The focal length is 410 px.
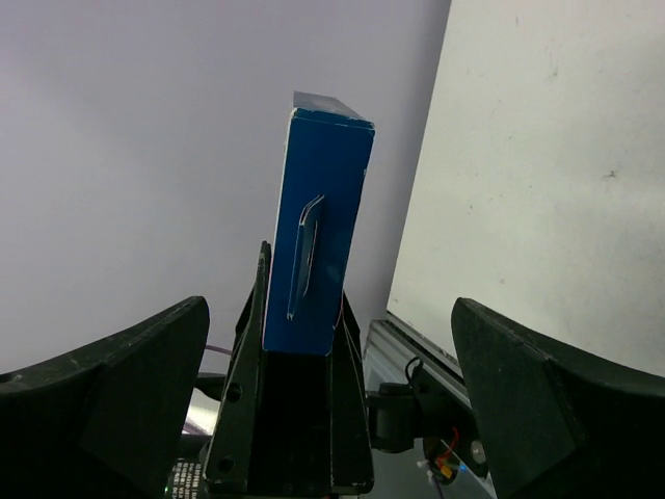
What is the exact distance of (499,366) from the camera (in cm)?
10.5

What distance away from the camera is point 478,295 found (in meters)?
0.596

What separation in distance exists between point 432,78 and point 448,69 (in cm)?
9.3

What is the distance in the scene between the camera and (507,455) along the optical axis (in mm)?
100

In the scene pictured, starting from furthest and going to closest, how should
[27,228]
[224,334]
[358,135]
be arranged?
[224,334], [27,228], [358,135]

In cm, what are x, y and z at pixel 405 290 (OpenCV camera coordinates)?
(14.3, 8.1, 78.0)

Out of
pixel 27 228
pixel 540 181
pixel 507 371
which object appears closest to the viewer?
pixel 507 371

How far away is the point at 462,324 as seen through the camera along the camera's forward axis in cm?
13.5

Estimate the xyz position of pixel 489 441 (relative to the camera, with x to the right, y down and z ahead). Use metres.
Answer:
(0.044, 0.053, 0.111)

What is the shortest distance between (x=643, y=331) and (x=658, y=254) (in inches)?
2.90

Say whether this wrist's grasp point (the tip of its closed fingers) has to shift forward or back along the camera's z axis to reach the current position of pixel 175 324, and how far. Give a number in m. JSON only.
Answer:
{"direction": "back", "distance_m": 0.030}

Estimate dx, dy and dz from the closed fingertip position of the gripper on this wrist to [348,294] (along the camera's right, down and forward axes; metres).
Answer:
(0.041, 0.079, 0.714)

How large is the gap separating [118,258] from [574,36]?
2.440 feet

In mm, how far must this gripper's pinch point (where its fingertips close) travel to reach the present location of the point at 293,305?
29

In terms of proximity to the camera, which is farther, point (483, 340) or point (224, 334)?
point (224, 334)

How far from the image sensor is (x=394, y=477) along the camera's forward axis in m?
0.729

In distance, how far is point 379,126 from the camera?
0.811 meters

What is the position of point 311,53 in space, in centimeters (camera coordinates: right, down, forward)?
(-3.5, -35.3, 73.9)

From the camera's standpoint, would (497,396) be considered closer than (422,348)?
Yes

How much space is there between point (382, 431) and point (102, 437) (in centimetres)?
51.6

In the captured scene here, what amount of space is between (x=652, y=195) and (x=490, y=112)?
285 mm

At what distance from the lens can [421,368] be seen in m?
0.685

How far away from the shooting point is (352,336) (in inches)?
10.51

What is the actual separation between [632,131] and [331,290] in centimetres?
41.1

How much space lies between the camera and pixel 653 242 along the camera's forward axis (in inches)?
15.12

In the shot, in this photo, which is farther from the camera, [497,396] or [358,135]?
[358,135]

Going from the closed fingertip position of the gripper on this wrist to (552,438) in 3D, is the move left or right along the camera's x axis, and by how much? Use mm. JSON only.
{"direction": "right", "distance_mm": 47}
